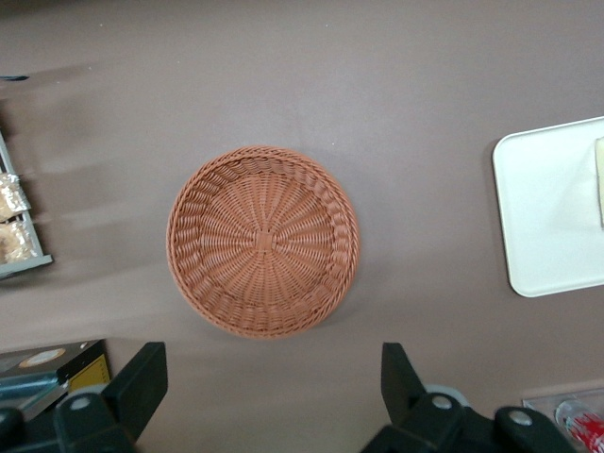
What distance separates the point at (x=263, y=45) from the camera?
575mm
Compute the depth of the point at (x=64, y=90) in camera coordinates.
591mm
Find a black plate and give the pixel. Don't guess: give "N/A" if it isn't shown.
N/A
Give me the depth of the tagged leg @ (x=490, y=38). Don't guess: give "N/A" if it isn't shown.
N/A
